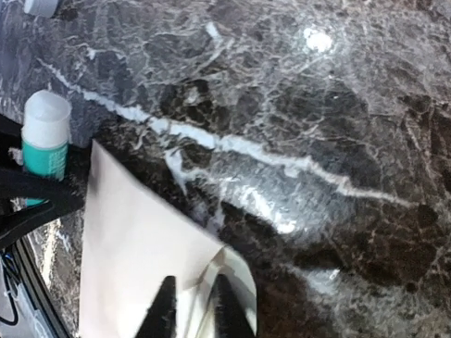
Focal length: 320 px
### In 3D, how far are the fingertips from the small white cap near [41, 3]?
Roughly 22.9 centimetres

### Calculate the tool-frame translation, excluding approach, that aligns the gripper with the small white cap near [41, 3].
12.2 centimetres to the left and 8.1 centimetres up

